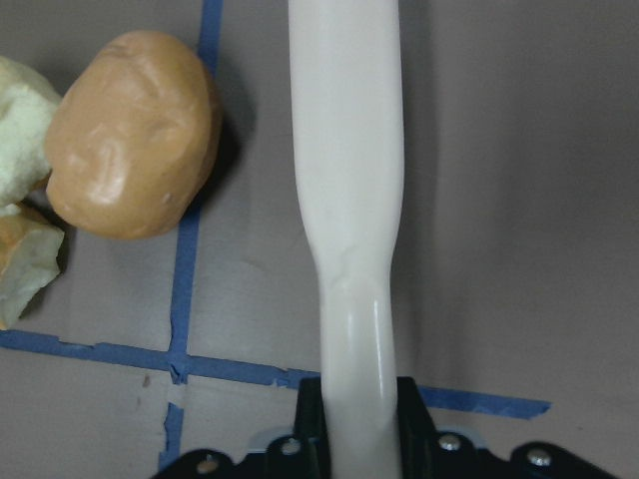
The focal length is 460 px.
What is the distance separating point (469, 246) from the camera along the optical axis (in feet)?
0.719

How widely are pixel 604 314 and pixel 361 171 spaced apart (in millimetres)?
152

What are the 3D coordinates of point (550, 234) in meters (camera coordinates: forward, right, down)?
(0.218, 0.107, -0.003)

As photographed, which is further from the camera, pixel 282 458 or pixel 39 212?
pixel 39 212

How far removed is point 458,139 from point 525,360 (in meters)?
0.109

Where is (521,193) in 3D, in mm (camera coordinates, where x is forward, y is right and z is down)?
(218, 94, -22)

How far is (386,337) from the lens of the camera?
0.139 meters

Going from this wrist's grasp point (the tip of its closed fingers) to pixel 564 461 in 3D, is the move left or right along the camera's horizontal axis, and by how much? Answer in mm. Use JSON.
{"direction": "right", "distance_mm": 42}

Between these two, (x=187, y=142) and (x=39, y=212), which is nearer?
(x=187, y=142)

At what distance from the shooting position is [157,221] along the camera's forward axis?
0.623 ft

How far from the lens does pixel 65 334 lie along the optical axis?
226 millimetres

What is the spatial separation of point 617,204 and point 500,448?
12.7 cm

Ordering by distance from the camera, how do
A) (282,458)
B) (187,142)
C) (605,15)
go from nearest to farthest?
(282,458) → (187,142) → (605,15)

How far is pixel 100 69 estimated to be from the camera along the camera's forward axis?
17.8cm

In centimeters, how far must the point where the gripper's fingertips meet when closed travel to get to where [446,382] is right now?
7.7

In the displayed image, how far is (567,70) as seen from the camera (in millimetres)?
217

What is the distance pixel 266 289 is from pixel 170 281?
1.83 inches

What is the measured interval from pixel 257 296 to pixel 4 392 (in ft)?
0.441

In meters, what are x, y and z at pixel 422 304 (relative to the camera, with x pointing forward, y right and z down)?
(0.220, 0.048, 0.031)

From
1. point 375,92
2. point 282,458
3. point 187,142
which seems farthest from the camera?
point 187,142

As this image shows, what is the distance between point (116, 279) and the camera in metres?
0.225

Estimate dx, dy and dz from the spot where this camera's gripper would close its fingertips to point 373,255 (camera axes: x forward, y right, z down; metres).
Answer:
(-0.019, 0.004, -0.053)

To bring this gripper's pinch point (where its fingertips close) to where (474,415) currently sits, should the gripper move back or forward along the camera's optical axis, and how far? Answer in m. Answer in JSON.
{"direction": "forward", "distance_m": 0.059}

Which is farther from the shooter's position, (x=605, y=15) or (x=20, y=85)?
(x=605, y=15)

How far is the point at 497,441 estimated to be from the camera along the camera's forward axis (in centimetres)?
21.9

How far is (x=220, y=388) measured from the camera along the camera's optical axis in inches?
8.80

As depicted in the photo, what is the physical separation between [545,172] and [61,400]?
0.845 ft
